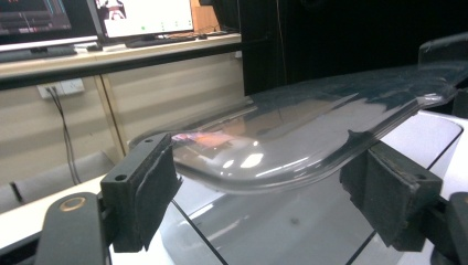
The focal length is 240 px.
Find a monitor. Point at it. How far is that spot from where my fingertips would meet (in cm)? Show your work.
Where the fingertips would meet: at (254, 148), depth ~ 11.4 cm
Monitor: at (140, 20), depth ~ 152.0 cm
Ahead = object depth - fingertip depth = 152.0 - 11.4 = 140.6 cm
Right of the fingertips ~ -60.8 cm
Down from the fingertips ~ -72.5 cm
Total distance = sqrt(ahead**2 + right**2 + down**2) = sqrt(140.6**2 + (-60.8)**2 + (-72.5)**2) = 169.5 cm
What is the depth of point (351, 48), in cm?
119.4
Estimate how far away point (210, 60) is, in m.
1.588
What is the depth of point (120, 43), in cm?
150.4
